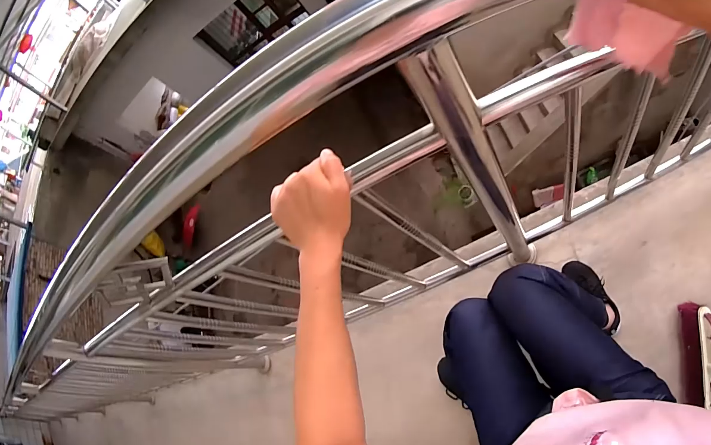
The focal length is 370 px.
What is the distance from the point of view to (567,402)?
42.4 centimetres

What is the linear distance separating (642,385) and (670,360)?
47.2cm

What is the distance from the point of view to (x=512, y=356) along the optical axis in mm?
567

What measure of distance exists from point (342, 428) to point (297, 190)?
0.241 meters

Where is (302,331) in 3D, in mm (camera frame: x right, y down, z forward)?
(-57, 108, 359)

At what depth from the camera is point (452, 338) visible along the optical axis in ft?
2.072

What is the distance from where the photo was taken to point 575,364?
1.540 ft

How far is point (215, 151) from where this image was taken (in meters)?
0.283

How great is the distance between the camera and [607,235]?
2.819 feet

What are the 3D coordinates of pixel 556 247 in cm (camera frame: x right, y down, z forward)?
(56.3, 7.4, 93.1)

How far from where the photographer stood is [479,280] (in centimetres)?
98.9

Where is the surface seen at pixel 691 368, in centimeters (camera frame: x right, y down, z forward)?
(81.5, 40.0, 58.3)

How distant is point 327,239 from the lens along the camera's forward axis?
378 millimetres

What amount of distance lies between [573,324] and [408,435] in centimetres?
70.5

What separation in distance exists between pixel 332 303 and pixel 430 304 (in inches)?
29.34

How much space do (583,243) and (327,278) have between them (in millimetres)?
850

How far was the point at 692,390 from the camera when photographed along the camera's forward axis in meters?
0.562

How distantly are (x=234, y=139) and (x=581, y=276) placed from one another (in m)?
0.889
